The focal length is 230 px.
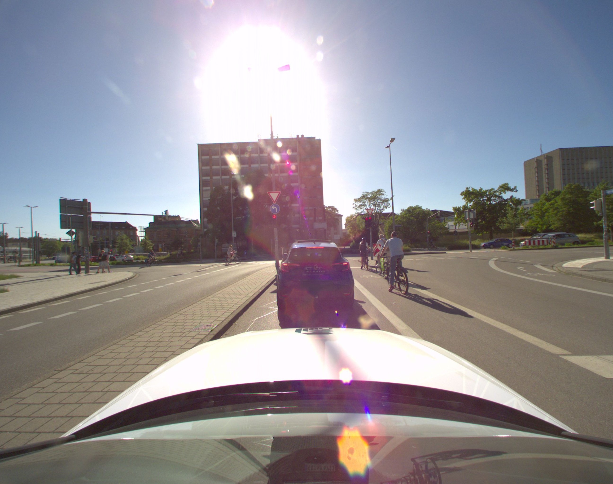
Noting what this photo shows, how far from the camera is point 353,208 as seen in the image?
68259 millimetres

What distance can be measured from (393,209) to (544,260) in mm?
13928

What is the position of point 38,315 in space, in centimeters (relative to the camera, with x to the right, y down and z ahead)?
(-700, 189, 590)

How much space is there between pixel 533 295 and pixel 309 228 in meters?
74.2

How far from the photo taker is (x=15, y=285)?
43.8 ft

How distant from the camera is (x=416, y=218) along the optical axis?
42.3 meters

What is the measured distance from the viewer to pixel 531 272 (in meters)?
9.86

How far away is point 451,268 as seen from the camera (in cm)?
1186

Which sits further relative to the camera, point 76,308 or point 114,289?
point 114,289

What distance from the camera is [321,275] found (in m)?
4.97

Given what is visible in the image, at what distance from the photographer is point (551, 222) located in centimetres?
4912

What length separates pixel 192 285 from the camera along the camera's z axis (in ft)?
30.0

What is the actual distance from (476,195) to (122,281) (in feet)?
183

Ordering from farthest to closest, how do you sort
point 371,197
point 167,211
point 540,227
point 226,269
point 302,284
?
point 371,197 > point 540,227 > point 167,211 > point 226,269 > point 302,284

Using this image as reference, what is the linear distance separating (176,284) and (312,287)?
747 cm

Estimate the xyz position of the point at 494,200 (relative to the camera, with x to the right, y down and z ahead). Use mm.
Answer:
(36888, -7929, 46101)

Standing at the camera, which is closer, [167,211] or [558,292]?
[558,292]

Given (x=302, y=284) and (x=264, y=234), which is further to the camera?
(x=264, y=234)

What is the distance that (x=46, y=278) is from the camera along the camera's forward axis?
53.0 feet

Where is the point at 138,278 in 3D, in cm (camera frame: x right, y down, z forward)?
(-1038, 222, 1382)

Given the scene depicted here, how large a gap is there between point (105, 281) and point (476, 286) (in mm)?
17053

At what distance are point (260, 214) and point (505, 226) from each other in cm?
4454

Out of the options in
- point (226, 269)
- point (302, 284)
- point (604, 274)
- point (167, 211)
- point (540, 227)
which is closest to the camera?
point (302, 284)
